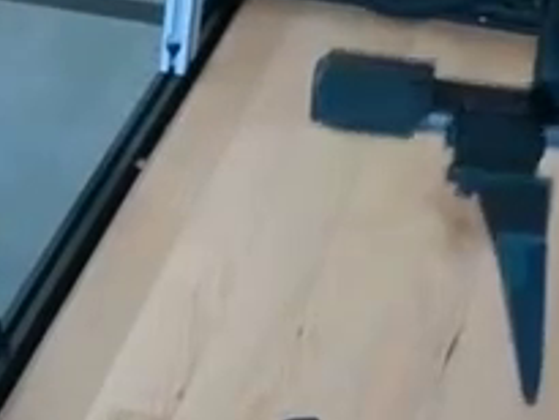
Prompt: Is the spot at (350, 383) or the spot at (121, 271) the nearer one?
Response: spot at (350, 383)

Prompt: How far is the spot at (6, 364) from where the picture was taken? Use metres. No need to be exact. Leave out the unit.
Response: 0.54

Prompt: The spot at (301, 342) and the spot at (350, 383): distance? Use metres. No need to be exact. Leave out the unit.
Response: 0.04

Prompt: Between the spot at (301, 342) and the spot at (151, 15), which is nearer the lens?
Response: spot at (301, 342)

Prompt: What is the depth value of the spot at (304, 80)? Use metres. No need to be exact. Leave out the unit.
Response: 0.67

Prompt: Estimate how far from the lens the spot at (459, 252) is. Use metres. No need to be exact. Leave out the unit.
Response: 0.54

